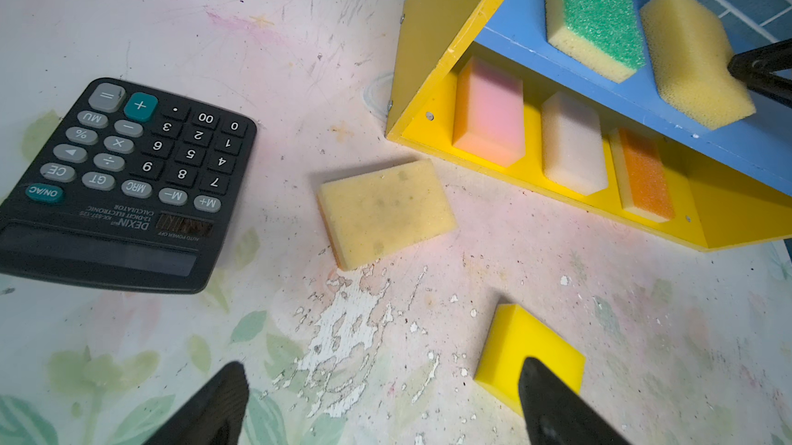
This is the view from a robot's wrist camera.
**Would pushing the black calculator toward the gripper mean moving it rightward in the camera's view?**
yes

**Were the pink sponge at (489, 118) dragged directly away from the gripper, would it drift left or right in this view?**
right

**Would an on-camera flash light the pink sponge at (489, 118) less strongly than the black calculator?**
yes

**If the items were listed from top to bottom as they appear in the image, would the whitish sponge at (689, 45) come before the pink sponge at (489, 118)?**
yes

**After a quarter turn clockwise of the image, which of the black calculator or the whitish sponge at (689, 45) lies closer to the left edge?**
the black calculator

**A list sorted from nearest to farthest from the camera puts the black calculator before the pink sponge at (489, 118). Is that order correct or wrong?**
correct

